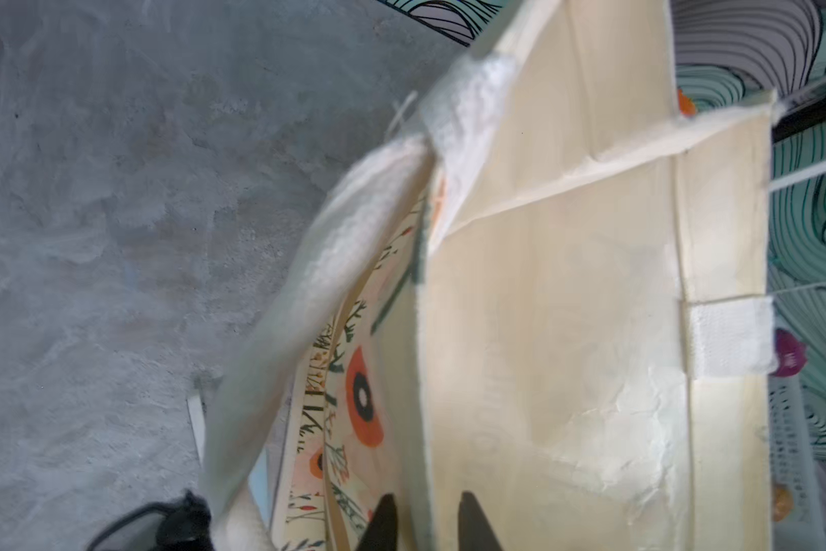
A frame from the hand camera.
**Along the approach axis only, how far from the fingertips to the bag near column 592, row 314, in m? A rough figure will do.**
0.13m

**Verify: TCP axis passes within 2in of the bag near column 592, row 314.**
Nope

